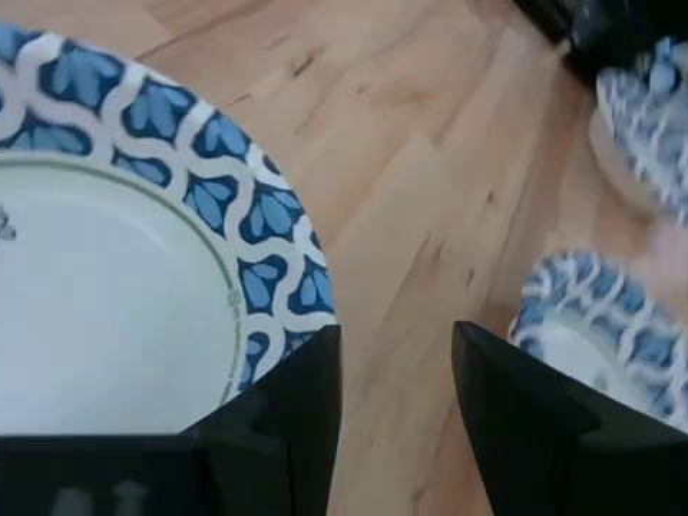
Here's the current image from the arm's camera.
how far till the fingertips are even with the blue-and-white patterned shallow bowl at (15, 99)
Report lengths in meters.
0.070 meters or so.
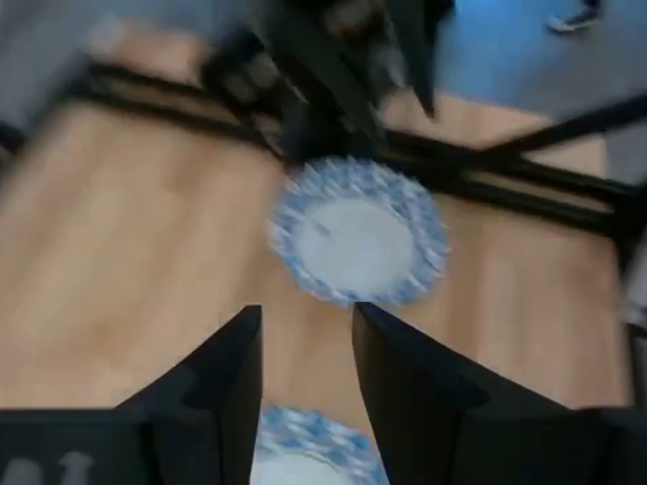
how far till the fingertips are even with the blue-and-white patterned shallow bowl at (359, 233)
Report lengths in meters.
0.382 meters or so.
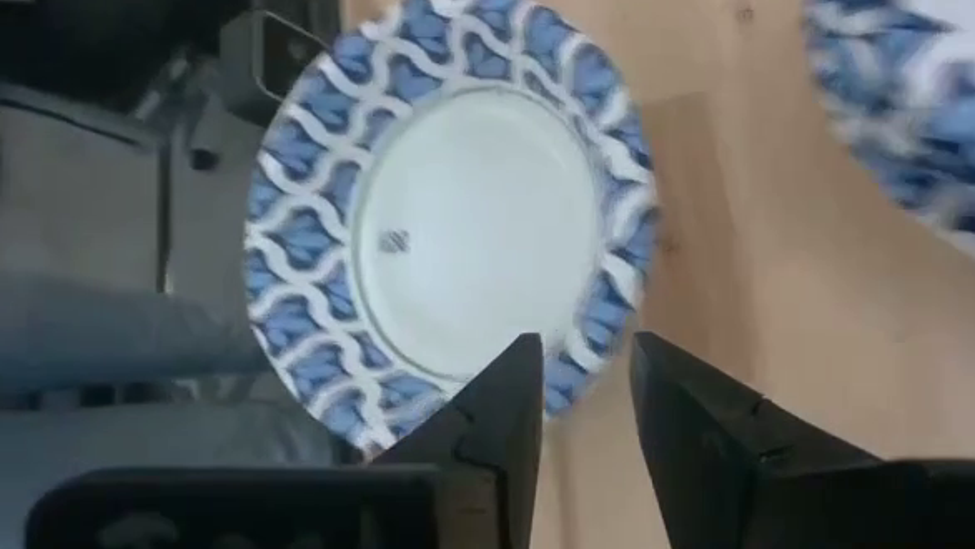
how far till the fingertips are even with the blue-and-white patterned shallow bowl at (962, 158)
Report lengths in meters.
0.015 meters or so.
